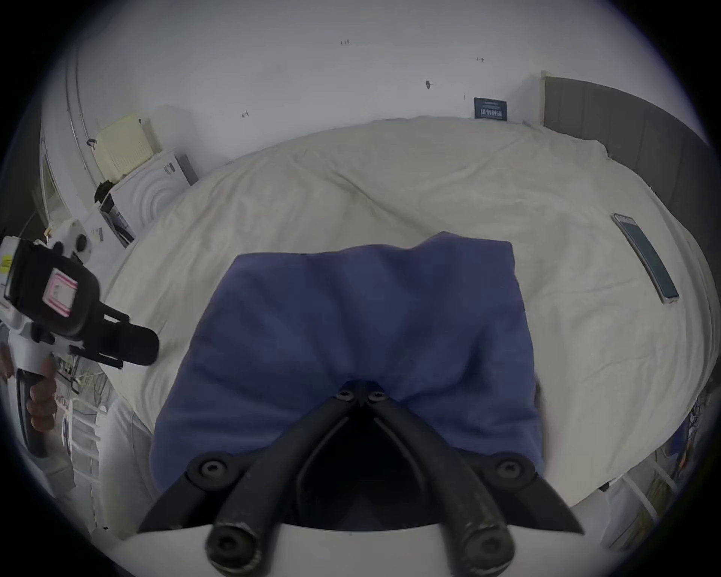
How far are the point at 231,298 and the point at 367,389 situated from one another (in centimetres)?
12.8

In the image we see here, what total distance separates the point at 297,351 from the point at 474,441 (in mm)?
111

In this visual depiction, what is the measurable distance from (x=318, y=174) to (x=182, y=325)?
12.36 inches

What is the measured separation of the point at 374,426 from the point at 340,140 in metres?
0.672

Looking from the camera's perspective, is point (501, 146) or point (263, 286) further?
point (501, 146)

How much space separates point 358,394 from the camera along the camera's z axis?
0.089m

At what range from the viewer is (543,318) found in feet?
0.371

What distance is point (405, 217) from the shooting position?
21.1 cm

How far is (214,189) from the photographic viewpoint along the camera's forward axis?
1.727ft

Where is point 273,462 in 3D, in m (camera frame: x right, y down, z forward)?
(-0.024, 0.048, 0.043)

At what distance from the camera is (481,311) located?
113 mm

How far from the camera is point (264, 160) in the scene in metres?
0.589

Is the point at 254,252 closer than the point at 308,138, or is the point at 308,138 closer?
the point at 254,252

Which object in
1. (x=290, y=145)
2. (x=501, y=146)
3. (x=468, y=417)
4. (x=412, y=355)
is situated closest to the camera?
(x=468, y=417)

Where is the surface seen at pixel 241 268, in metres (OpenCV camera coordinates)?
(-0.106, -0.018, 0.171)

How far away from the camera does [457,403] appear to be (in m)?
0.090

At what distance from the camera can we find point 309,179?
333 millimetres

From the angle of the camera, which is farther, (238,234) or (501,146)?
(501,146)

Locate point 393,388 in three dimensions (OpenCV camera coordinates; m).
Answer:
(0.018, 0.053, 0.104)

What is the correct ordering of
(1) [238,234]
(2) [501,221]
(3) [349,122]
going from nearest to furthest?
(2) [501,221] → (1) [238,234] → (3) [349,122]

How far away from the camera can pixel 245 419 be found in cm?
9.7

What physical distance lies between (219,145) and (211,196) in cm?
96.4

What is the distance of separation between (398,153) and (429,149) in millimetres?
61
